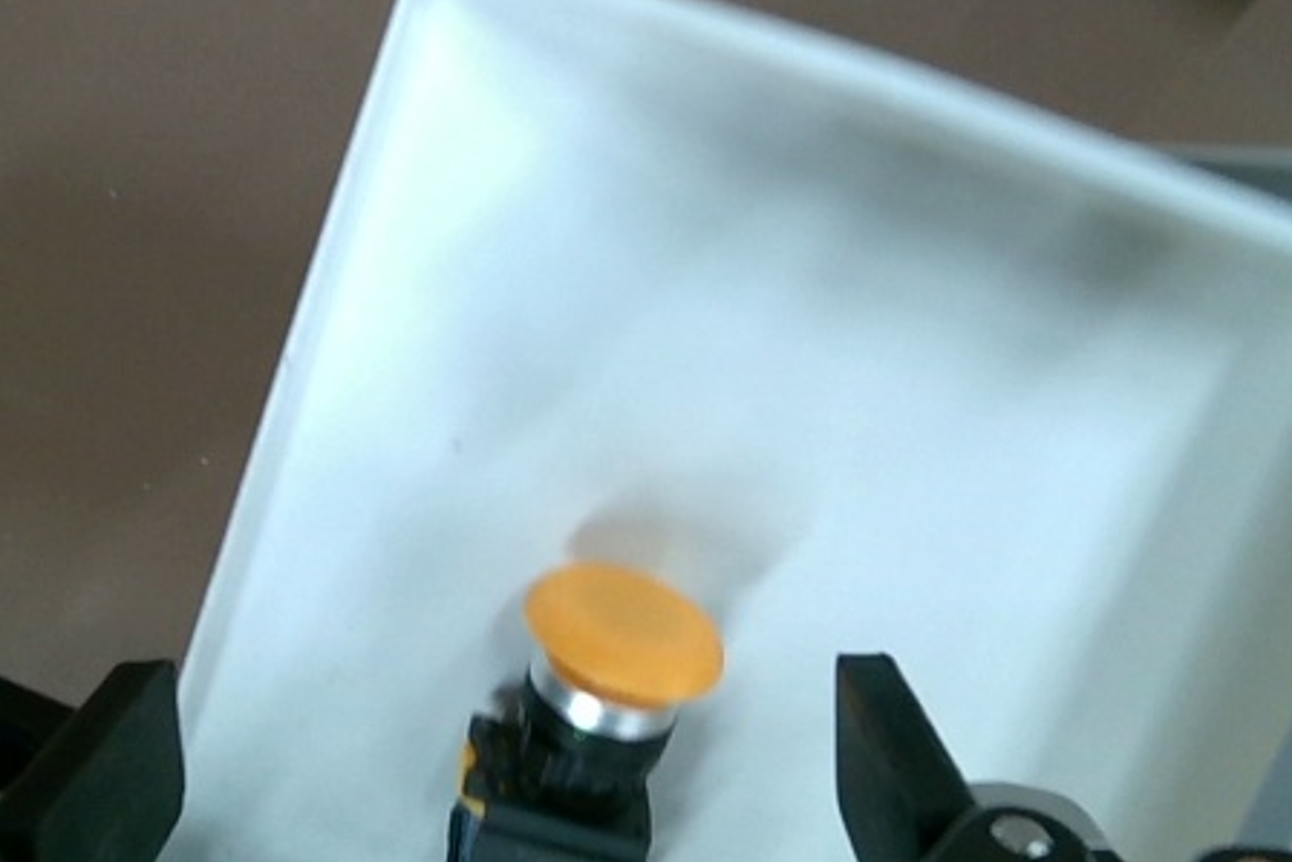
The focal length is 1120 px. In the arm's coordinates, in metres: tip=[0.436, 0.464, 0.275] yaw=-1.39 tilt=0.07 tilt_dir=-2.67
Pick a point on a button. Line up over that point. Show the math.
Button: at (618, 644)
Going straight down, the gripper lands at: (517, 516)
Offset right in the image ≈ 0.018 m
Offset up in the image ≈ -0.010 m
Image right, in the arm's axes = (cos(yaw), sin(yaw)) = (cos(-1.39), sin(-1.39)) = (0.180, -0.984)
Image up, in the arm's axes = (-sin(yaw), cos(yaw)) = (0.984, 0.180)
Move = offset right * image right + offset up * image up = 0.018 * (0.180, -0.984) + (-0.010) * (0.984, 0.180) = (-0.007, -0.020) m
Target = tip + move = (0.436, 0.464) + (-0.007, -0.020) = (0.429, 0.444) m
Length of the move = sqrt((-0.007)^2 + (-0.020)^2) = 0.021 m
Lined up to begin with (within 0.02 m)? 0.021 >= 0.02, so no
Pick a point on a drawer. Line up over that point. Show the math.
Drawer: at (520, 298)
Going straight down, the gripper lands at: (517, 516)
Offset right in the image ≈ 0.001 m
Offset up in the image ≈ 0.045 m
Image right, in the arm's axes = (cos(yaw), sin(yaw)) = (cos(-1.39), sin(-1.39)) = (0.180, -0.984)
Image up, in the arm's axes = (-sin(yaw), cos(yaw)) = (0.984, 0.180)
Move = offset right * image right + offset up * image up = 0.001 * (0.180, -0.984) + 0.045 * (0.984, 0.180) = (0.044, 0.007) m
Target = tip + move = (0.436, 0.464) + (0.044, 0.007) = (0.480, 0.471) m
Length of the move = sqrt(0.044^2 + 0.007^2) = 0.045 m
Lined up to begin with (within 0.02 m)? 0.045 >= 0.02, so no
